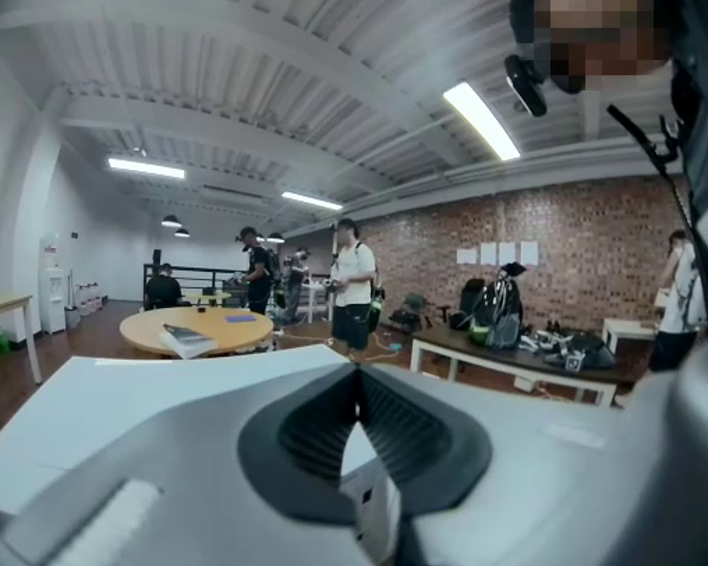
the spot at pixel x=448, y=128 / the spot at pixel x=371, y=195 distance (feet) = 5.5
the spot at pixel x=442, y=269 depth (from camera) (feet) = 9.6
more distant: the spot at pixel x=239, y=141 or the spot at pixel x=480, y=347 = spot at pixel x=239, y=141
the spot at pixel x=257, y=141 depth (feet) = 6.6
sensor-to-spot at pixel x=448, y=128 distance (feet) = 6.3
spatial distance the spot at pixel x=480, y=347 to the spot at pixel x=257, y=141 (feet) = 9.4
the spot at pixel x=239, y=141 to the spot at pixel x=304, y=333 straight line (feet) = 9.0
distance camera to the spot at pixel x=371, y=195 (feet) = 11.0
